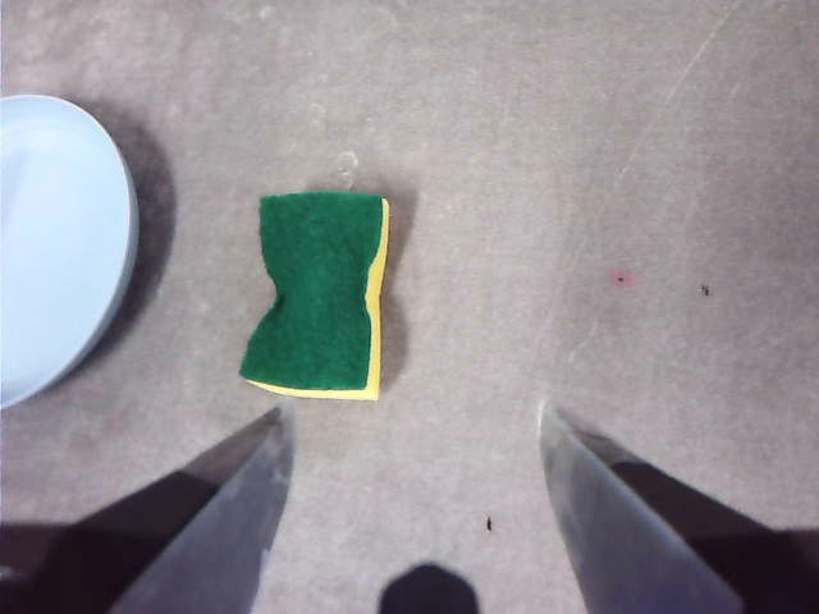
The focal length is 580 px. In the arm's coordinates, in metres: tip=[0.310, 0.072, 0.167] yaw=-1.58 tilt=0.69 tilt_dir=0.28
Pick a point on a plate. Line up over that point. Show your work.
Plate: at (69, 220)
Going straight down, the gripper lands at: (489, 448)
Error right in the image ~ -0.260 m
Error up in the image ~ 0.137 m
Image right, in the arm's axes = (cos(yaw), sin(yaw)) = (cos(-1.58), sin(-1.58)) = (-0.009, -1.000)
Image up, in the arm's axes = (-sin(yaw), cos(yaw)) = (1.000, -0.009)
Move = error right * image right + error up * image up = -0.260 * (-0.009, -1.000) + 0.137 * (1.000, -0.009) = (0.139, 0.259) m
Goal = tip + move = (0.310, 0.072) + (0.139, 0.259) = (0.449, 0.331) m
Distance to move = sqrt(0.139**2 + 0.259**2) = 0.294 m
Lined up before moving (within 0.02 m)? 0.294 >= 0.02, so no
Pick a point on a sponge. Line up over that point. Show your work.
Sponge: at (314, 346)
Going straight down, the gripper lands at: (489, 448)
Error right in the image ~ -0.079 m
Error up in the image ~ 0.045 m
Image right, in the arm's axes = (cos(yaw), sin(yaw)) = (cos(-1.58), sin(-1.58)) = (-0.009, -1.000)
Image up, in the arm's axes = (-sin(yaw), cos(yaw)) = (1.000, -0.009)
Move = error right * image right + error up * image up = -0.079 * (-0.009, -1.000) + 0.045 * (1.000, -0.009) = (0.046, 0.079) m
Goal = tip + move = (0.310, 0.072) + (0.046, 0.079) = (0.356, 0.151) m
Distance to move = sqrt(0.046**2 + 0.079**2) = 0.091 m
Lined up before moving (within 0.02 m)? 0.091 >= 0.02, so no
